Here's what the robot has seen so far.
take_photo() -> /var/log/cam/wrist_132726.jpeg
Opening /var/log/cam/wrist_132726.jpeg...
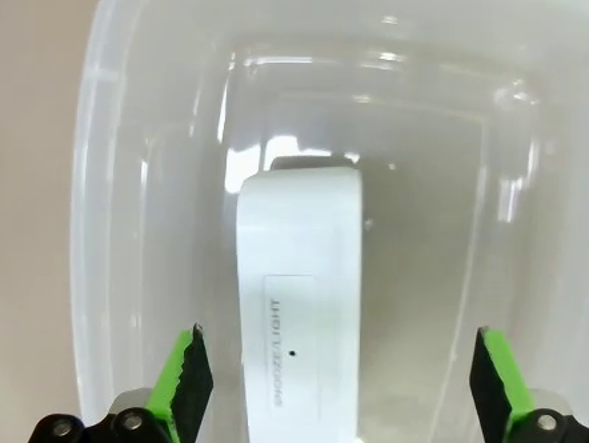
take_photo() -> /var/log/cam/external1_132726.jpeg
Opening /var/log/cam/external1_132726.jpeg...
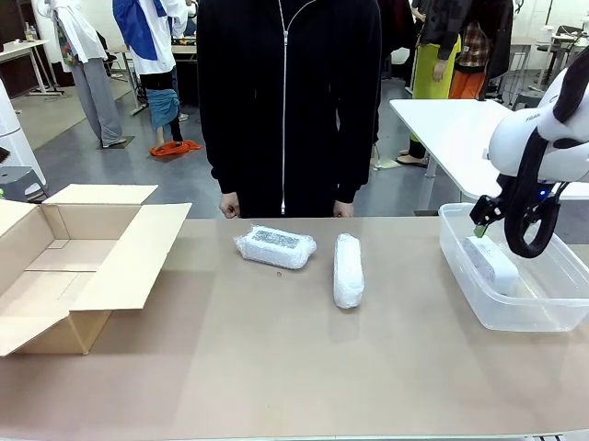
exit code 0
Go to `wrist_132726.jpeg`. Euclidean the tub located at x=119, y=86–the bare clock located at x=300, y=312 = 10.6cm
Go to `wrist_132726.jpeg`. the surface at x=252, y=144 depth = 24.4cm
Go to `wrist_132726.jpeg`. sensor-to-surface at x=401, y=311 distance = 25.6cm
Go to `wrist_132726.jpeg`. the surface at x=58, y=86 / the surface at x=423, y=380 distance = 26.9cm
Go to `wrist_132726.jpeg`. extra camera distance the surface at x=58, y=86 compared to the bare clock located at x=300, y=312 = 6.5cm
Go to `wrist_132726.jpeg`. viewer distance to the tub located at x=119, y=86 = 15.1cm
